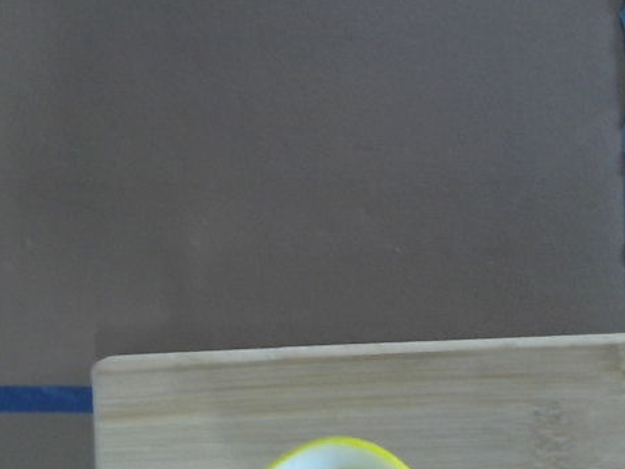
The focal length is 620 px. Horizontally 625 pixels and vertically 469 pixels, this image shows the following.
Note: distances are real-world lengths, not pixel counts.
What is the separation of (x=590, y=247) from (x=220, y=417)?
0.487ft

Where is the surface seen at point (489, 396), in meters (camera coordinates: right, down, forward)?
(0.061, 0.056, 0.218)

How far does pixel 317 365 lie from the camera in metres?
0.220

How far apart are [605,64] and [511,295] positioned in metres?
0.094

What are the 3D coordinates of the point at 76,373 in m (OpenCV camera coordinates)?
(-0.091, 0.054, 0.237)

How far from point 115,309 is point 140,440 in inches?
1.98

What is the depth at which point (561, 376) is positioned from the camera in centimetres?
21.8

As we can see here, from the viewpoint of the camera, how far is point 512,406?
21.8cm

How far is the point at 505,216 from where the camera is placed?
237 mm

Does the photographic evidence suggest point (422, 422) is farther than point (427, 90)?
No

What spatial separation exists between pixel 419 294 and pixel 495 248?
0.107ft

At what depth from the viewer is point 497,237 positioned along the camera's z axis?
9.31 inches

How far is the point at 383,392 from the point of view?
219mm

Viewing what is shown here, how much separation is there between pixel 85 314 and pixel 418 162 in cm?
14.1

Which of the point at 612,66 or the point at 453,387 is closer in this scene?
the point at 453,387

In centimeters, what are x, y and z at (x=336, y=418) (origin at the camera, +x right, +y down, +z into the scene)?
(0.8, 6.4, 21.9)

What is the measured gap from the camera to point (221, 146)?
0.788 ft

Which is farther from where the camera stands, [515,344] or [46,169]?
[46,169]

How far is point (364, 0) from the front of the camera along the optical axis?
9.51 inches

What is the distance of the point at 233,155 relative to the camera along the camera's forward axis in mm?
240

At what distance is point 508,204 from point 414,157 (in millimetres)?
39
